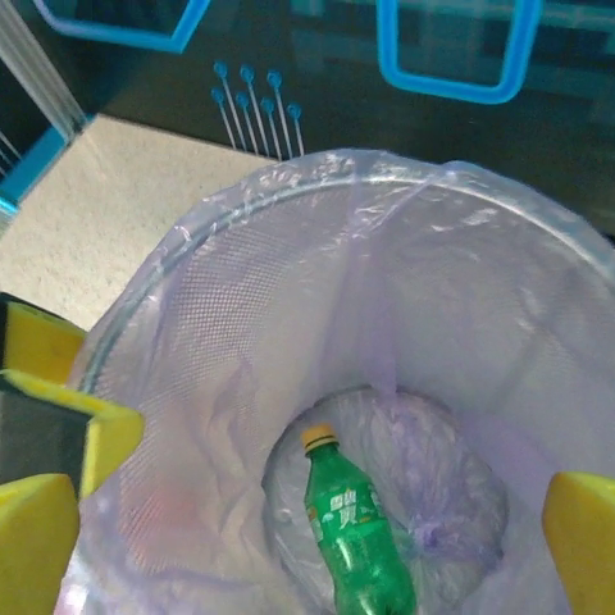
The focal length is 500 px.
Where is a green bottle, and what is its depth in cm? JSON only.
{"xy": [358, 531], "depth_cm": 38.6}
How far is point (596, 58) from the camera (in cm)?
38.8
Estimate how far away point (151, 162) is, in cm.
71.1
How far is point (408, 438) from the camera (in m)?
0.47
